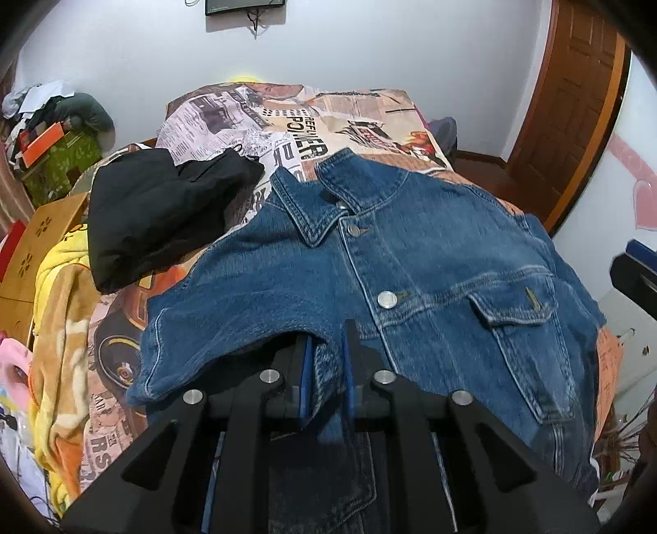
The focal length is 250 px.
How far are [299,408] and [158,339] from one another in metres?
0.188

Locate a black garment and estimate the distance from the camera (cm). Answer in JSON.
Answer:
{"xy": [164, 214], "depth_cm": 25.0}

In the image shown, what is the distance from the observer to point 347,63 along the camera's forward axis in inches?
41.99

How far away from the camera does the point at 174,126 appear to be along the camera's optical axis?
0.426 m

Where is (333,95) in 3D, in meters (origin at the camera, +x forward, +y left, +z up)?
(0.587, -0.011, 0.467)

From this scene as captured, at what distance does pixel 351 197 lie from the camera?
0.272 m

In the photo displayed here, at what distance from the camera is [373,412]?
2.59 inches

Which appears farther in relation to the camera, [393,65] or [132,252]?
[393,65]

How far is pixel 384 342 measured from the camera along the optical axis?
0.170 m

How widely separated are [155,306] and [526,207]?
205.4 cm

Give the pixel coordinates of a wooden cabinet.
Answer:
(45, 238)

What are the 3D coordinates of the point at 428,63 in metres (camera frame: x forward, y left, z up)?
(1.083, -0.603, 1.226)

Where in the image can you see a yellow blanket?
(58, 329)

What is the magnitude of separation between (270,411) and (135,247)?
30.0 cm

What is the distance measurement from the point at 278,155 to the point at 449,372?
0.355 m

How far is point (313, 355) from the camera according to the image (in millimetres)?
96

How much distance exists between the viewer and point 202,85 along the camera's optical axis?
97.7 cm

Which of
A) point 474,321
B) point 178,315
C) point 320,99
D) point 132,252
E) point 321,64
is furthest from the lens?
point 321,64

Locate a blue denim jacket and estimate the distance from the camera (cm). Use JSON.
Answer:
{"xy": [431, 263], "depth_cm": 22.1}

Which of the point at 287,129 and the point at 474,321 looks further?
the point at 287,129

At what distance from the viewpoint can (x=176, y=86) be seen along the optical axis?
0.925m
